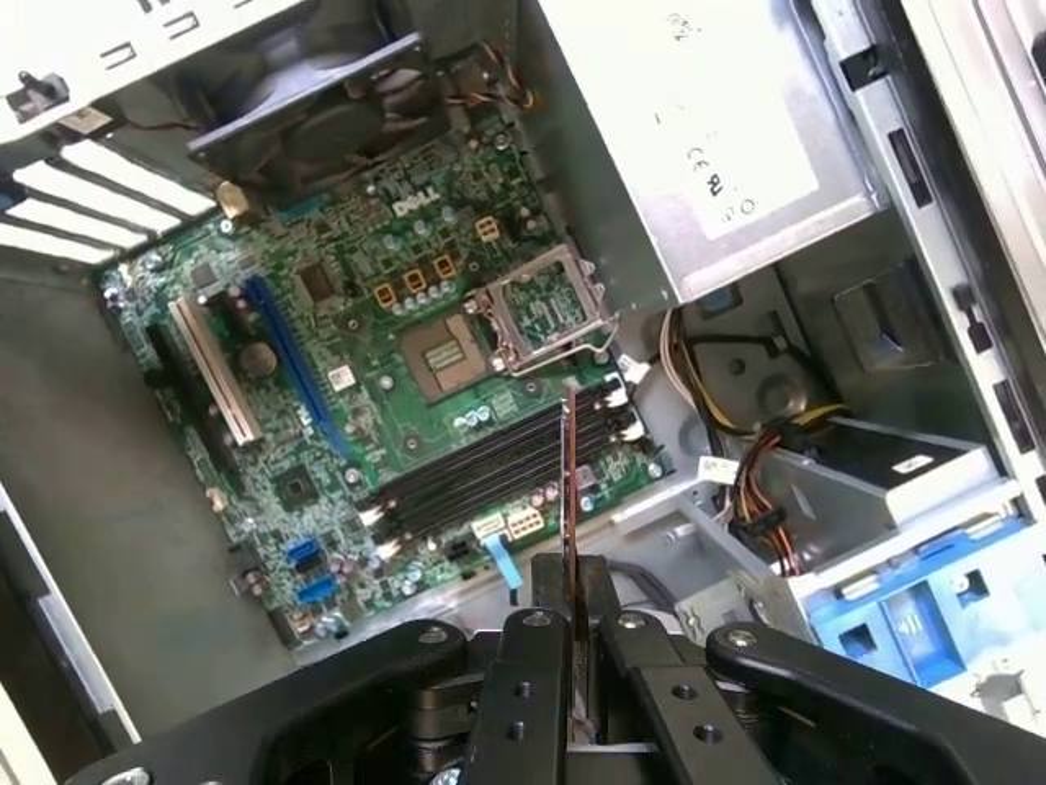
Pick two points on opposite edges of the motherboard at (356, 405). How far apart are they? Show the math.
True span ~ 25.1 cm
Endpoints: (199, 476), (602, 294)
Span in the image = sqrt((602 - 199)**2 + (476 - 294)**2) = 442 px
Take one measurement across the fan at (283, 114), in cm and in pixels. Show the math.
True span ~ 8.9 cm
Endpoints: (189, 152), (427, 57)
Span in the image = sqrt((427 - 189)**2 + (152 - 57)**2) = 256 px
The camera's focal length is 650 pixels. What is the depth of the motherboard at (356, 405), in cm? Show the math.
Distance from the camera = focal length * true span / span in the image = 650 * 25.1 / 442 = 36.9 cm
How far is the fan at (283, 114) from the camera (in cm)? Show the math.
Distance from the camera = focal length * true span / span in the image = 650 * 8.9 / 256 = 22.6 cm
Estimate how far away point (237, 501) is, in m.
0.37
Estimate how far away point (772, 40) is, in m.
0.22
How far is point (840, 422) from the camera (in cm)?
32.4
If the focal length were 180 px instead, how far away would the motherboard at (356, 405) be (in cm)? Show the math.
Distance from the camera = focal length * true span / span in the image = 180 * 25.1 / 442 = 10.2 cm
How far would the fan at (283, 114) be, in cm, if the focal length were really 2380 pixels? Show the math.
Distance from the camera = focal length * true span / span in the image = 2380 * 8.9 / 256 = 82.7 cm
